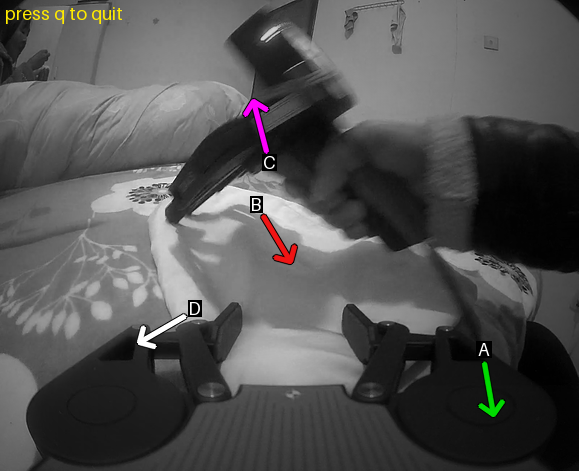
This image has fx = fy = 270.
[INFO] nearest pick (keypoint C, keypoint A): Keypoint A
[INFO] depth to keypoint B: 8 inches
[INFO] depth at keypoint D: 3 inches
